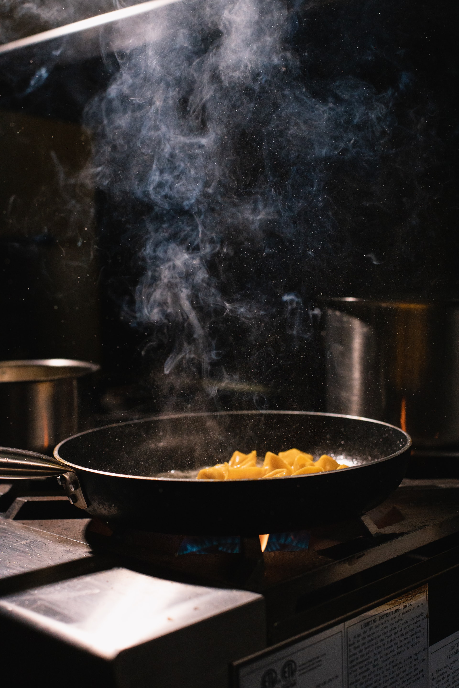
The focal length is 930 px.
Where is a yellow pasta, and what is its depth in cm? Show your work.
Position in the image: (269, 466)
Edges: (197, 474), (345, 464)
Apparent size = √((345 - 197)² + (474 - 464)²) = 148 px
True size ≈ 11.2 cm
Depth = focal length · true size / apparent size = 930 · 11.2 / 148 = 70.4 cm
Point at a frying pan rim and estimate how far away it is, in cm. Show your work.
Position in the image: (221, 413)
Edges: (56, 451), (408, 438)
Apparent size = √((408 - 56)² + (451 - 438)²) = 352 px
True size ≈ 30.6 cm
Depth = focal length · true size / apparent size = 930 · 30.6 / 352 = 80.8 cm
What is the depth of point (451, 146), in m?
0.85
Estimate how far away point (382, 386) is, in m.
0.82
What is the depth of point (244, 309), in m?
0.95
